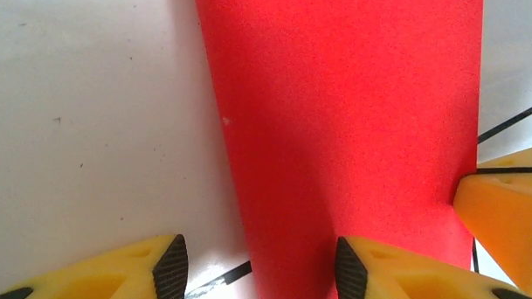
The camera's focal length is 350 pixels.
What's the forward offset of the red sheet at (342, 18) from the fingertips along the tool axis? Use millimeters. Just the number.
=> 31
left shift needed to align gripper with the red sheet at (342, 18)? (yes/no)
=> No.
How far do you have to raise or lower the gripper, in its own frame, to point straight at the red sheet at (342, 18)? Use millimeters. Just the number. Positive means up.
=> 56
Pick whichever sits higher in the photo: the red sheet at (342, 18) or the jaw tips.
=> The red sheet at (342, 18).
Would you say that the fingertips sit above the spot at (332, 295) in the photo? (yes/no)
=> Yes.
